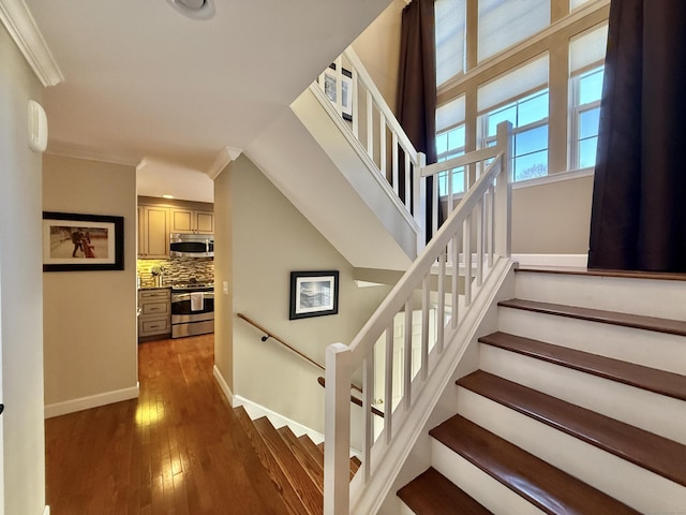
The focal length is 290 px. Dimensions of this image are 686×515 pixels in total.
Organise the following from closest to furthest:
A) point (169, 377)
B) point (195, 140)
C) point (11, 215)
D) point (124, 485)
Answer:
point (11, 215) → point (124, 485) → point (195, 140) → point (169, 377)

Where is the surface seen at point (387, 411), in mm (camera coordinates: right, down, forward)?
(190, 658, 1236)

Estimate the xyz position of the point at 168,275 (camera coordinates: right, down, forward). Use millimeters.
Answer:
(-3172, 322, 5266)

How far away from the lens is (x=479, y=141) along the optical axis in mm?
3309

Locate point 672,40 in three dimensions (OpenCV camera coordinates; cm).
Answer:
(201, -132, 176)

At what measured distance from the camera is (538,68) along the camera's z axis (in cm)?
283

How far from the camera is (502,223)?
184cm

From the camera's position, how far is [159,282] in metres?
5.18

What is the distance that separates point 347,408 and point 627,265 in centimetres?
214

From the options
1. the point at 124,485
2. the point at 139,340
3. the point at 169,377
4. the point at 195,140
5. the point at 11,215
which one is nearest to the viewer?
the point at 11,215

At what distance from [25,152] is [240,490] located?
2032 mm

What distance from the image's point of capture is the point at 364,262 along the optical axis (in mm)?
3283

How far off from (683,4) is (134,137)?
3781mm

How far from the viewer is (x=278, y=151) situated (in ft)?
7.70

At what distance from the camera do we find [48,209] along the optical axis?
246cm

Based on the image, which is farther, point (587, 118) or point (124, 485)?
point (587, 118)

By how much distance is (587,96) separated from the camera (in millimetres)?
2541

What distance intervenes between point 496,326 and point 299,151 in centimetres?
178

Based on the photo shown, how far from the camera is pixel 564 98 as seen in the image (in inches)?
104

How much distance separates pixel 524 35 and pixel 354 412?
4660 mm

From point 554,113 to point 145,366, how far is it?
528cm

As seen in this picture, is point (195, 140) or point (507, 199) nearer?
point (507, 199)

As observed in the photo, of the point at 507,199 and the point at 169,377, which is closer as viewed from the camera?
the point at 507,199
